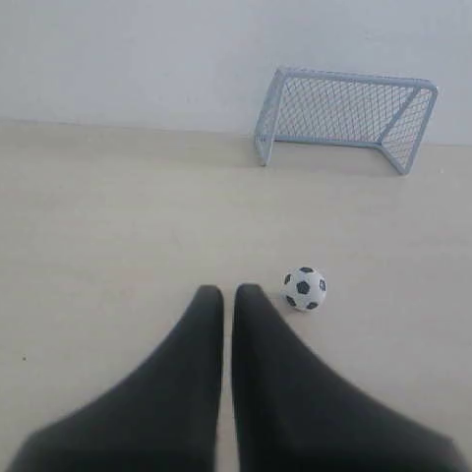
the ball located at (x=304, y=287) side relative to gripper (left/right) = right
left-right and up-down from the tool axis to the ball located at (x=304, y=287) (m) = right: 0.056, down: 0.114
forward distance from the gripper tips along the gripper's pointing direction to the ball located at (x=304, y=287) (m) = 0.233
